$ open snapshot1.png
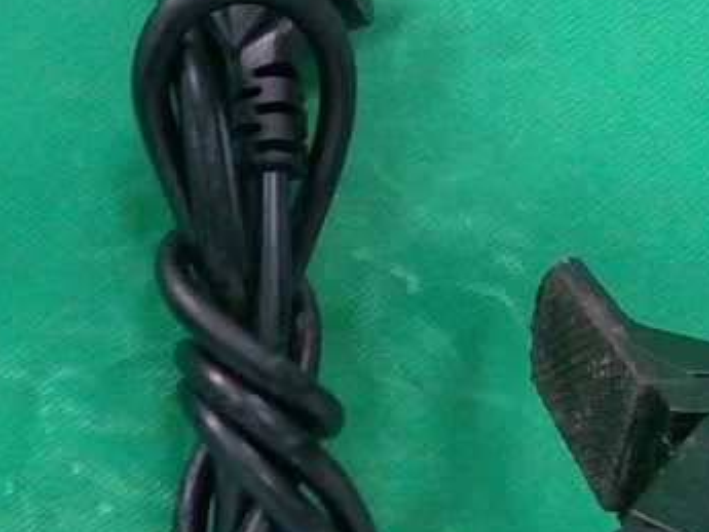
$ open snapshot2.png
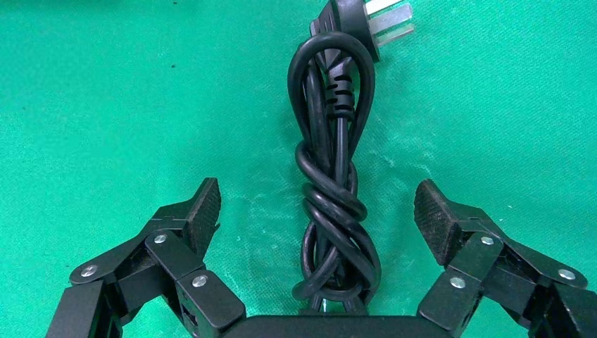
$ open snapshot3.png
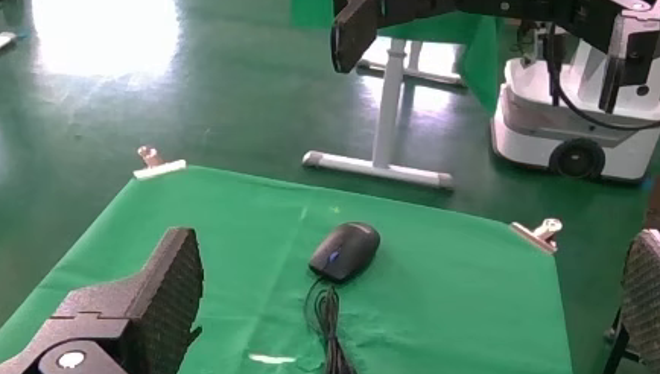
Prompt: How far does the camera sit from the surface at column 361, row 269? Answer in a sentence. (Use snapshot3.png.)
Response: The depth is 766 mm.

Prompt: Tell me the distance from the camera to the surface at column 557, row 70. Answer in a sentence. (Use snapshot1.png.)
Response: It's 190 mm away.

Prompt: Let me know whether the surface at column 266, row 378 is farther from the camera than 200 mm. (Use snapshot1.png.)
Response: no

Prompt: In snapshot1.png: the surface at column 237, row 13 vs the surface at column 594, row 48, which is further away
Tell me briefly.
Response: Farther: the surface at column 594, row 48

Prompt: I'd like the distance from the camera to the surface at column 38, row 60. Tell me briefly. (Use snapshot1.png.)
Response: About 176 mm from the camera.

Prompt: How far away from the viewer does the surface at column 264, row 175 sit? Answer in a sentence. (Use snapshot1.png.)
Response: The depth is 150 mm.

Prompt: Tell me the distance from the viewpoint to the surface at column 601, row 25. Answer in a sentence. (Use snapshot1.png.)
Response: It's 190 mm away.

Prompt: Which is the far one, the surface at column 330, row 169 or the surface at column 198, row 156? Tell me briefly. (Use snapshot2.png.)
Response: The surface at column 198, row 156, I'd say.

